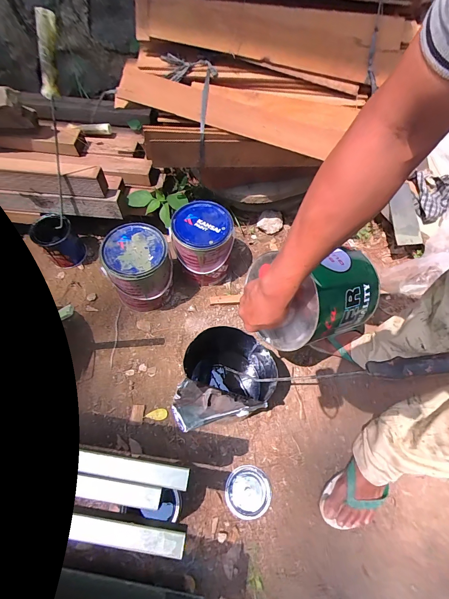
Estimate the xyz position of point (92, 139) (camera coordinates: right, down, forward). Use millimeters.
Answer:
(-414, -504, 948)

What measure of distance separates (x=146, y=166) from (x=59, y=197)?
0.257 meters

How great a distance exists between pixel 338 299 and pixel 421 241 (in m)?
0.593

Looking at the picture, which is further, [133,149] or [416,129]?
[133,149]

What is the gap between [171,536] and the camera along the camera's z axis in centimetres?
40.9

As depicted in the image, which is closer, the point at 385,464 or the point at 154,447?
the point at 385,464

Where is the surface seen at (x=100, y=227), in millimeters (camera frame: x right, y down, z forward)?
(-425, -248, 1036)

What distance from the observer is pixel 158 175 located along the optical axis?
922 millimetres

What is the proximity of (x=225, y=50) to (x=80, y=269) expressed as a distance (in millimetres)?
704

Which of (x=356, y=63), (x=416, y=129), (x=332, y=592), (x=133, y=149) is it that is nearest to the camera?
(x=416, y=129)

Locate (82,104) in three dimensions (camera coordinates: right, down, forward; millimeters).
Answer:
(-474, -651, 1005)

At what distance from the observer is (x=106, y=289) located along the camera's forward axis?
0.915 metres

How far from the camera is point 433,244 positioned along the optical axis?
3.056 ft

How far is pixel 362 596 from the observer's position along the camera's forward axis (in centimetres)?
62.7

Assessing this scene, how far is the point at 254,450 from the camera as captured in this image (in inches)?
29.18

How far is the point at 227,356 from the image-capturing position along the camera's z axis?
0.826m

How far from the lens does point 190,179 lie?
1.054 m

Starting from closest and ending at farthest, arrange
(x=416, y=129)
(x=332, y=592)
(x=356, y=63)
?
(x=416, y=129)
(x=332, y=592)
(x=356, y=63)

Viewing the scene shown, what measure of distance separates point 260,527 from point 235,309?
21.14 inches

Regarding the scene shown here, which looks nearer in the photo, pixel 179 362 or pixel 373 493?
pixel 373 493

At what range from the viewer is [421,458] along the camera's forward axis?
0.599m

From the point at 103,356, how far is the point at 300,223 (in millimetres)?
682

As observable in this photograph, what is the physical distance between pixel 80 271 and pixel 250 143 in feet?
2.044
